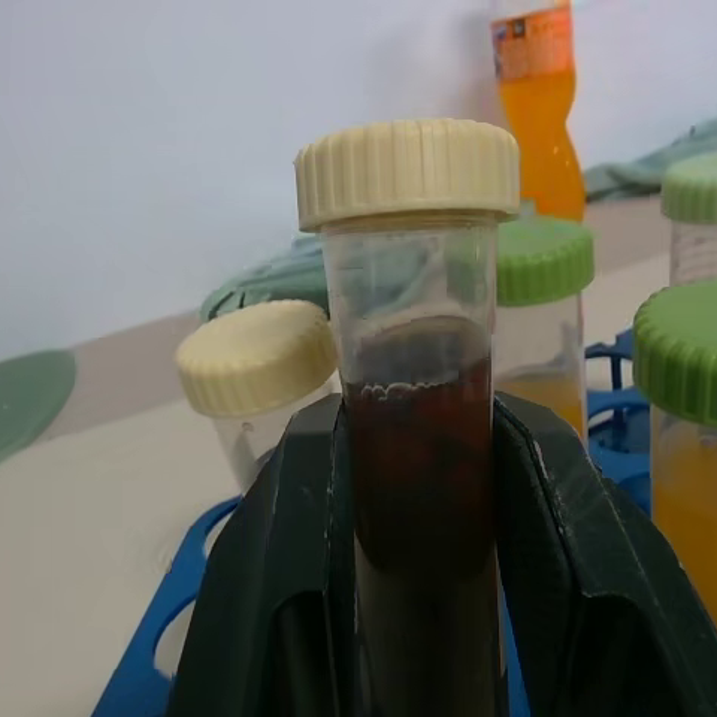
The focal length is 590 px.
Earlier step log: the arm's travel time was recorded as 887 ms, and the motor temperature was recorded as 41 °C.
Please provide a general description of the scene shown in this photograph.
Several clear tubes with cream or green screw caps stand around a blue rack on a pale surface, with black gripper jaws in the foreground around a cream-capped tube of dark liquid. Some of the green-capped tubes contain orange liquid. Behind them are a bottle of orange drink, some green items and a plain pale wall.

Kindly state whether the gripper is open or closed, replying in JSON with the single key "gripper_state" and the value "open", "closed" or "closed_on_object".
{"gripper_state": "closed_on_object"}

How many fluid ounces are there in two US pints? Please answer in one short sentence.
There are 32 US fluid ounces in two US pints.

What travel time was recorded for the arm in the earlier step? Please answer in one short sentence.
The recorded travel time was 887 ms.

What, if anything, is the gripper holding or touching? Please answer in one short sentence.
The gripper is holding a clear tube with a cream cap and dark reddish-brown liquid inside.

How wide do my fingers need to spread to hold the cream cap at pixel (x=407, y=172)? In cm, please. Spell it out.
One centimetre

